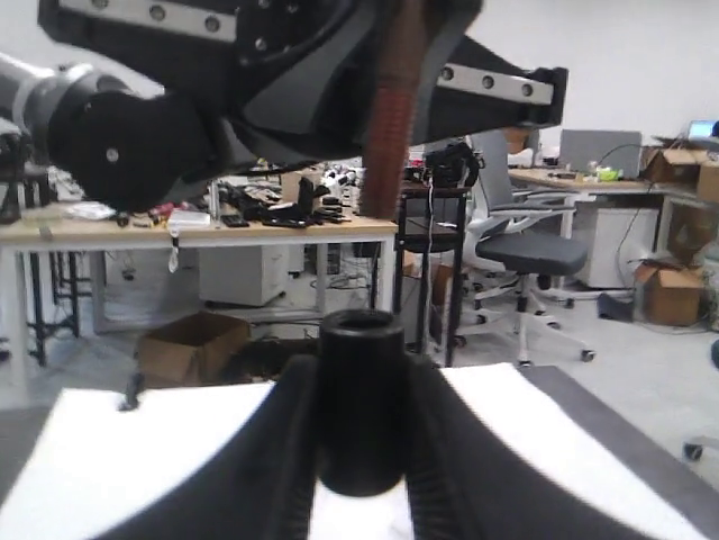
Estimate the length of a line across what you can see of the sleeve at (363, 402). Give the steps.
Real span ≈ 3.5 cm
Opposite edges: (363, 309), (363, 496)
Span in pixels = 496 − 309 = 187 px
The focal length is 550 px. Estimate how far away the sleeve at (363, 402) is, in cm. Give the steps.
Depth = focal length × real span ÷ span in pixels = 550 × 3.5 ÷ 187 = 10.3 cm
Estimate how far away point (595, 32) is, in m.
4.601
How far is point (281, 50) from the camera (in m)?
0.153
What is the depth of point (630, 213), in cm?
348.8
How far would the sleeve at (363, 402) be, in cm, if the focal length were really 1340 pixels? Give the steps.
Depth = focal length × real span ÷ span in pixels = 1340 × 3.5 ÷ 187 = 25.1 cm
